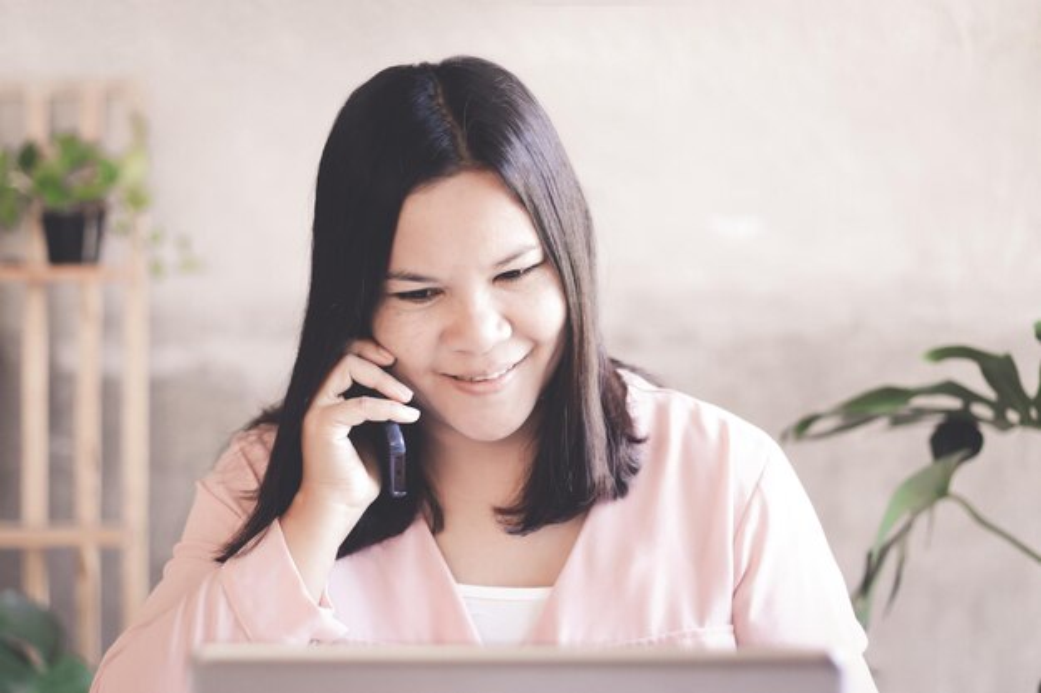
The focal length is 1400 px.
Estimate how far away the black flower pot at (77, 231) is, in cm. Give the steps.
Edge pixels: (42, 225), (104, 225)
Real span: about 13.3 cm
Apparent span = 104 - 42 = 62 px
Depth = focal length * real span / apparent span = 1400 * 13.3 / 62 = 300.3 cm
